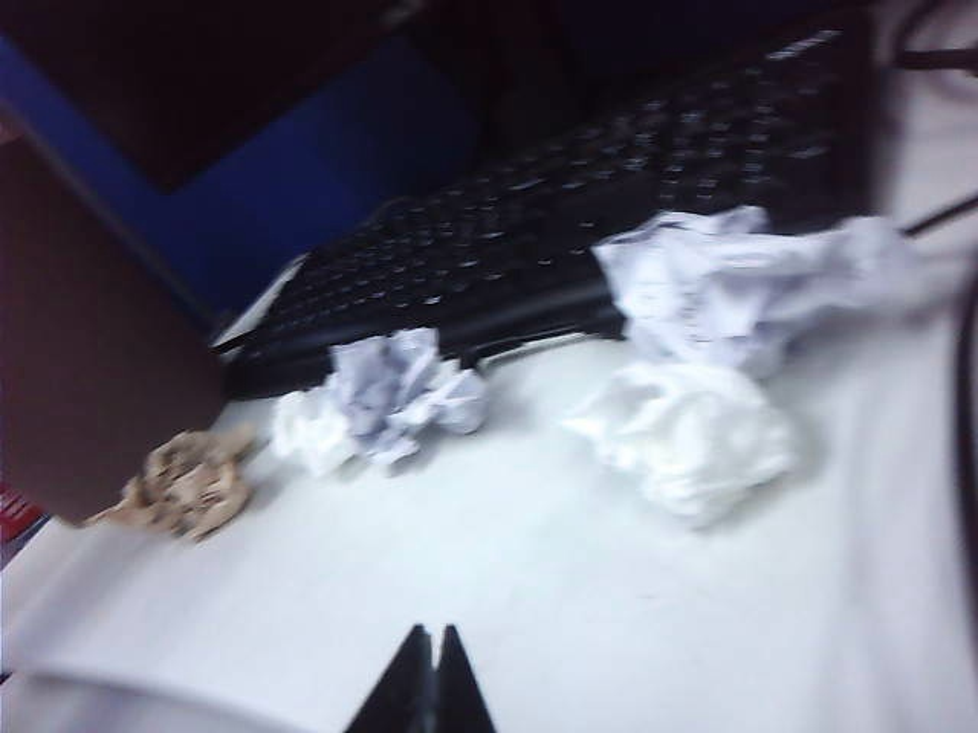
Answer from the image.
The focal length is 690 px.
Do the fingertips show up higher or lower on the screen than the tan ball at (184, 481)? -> Lower.
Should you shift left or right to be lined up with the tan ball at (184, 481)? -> left
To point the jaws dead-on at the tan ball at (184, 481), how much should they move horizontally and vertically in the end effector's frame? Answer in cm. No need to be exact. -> left 16, then down 16
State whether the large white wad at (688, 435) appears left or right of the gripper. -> right
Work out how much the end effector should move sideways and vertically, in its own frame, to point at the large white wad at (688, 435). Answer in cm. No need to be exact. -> right 6, then down 3
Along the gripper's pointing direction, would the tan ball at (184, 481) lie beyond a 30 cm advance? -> No.
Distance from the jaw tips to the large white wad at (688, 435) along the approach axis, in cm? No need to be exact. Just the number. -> 8
